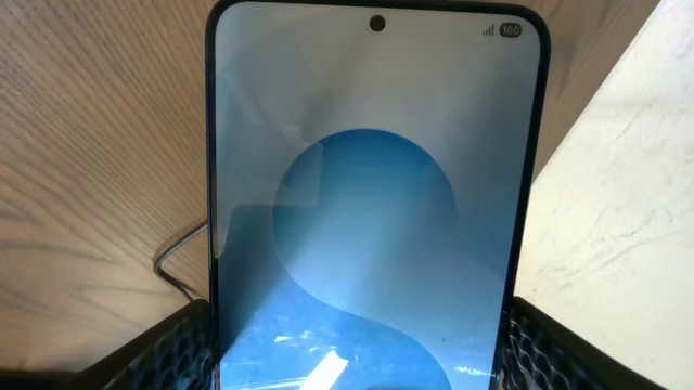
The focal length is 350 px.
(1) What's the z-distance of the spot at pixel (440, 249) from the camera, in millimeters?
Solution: around 83mm
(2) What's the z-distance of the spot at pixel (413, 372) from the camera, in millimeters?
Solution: around 90mm
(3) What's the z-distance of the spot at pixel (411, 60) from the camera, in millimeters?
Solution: around 74mm
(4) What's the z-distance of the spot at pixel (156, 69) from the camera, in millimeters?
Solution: around 184mm
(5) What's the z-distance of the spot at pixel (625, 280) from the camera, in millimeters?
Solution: around 481mm
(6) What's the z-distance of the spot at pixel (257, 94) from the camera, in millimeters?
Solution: around 77mm
